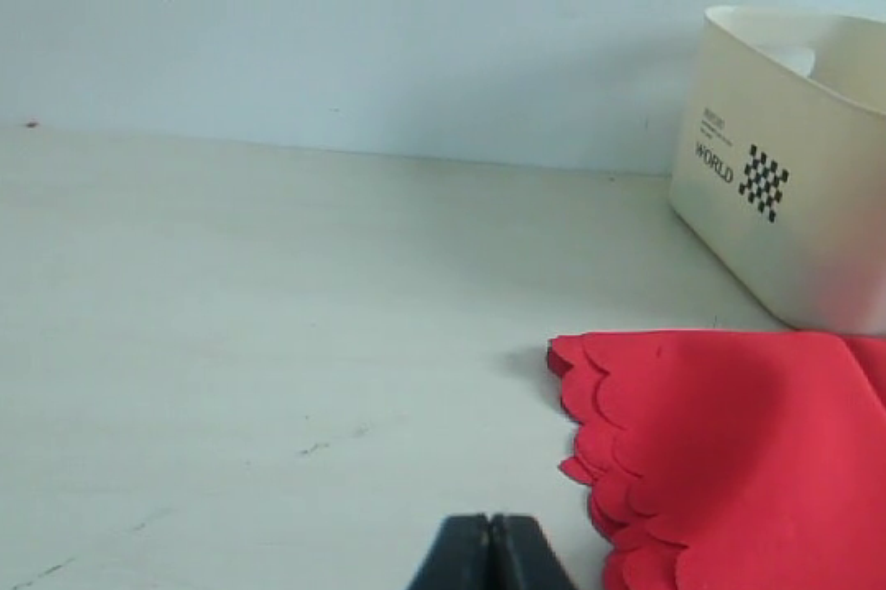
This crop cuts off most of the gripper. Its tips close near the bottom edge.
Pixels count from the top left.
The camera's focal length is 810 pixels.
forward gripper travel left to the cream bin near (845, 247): 35.3 cm
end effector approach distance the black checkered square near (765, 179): 41.2 cm
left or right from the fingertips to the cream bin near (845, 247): right
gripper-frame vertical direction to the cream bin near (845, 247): down
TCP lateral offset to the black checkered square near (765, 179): 17.1 cm to the right
